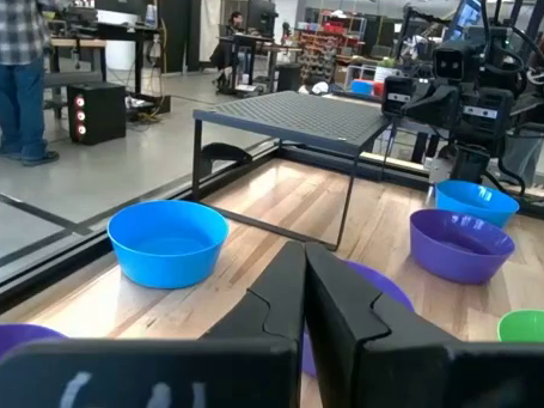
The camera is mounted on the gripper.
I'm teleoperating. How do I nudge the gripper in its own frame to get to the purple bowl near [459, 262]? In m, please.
right 0.189 meters / down 0.150 meters / forward 0.269 meters
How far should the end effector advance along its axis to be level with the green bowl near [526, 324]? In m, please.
0.166 meters
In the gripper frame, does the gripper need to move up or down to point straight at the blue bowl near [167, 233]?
down
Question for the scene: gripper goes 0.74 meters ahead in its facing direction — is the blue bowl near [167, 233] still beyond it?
no
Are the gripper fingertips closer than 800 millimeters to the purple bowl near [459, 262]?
yes
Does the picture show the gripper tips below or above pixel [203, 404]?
above
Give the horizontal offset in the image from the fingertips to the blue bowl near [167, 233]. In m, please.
left 0.128 meters
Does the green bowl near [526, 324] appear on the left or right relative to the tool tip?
right
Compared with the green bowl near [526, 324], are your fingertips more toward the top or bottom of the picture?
top
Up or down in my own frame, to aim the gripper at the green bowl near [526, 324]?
down
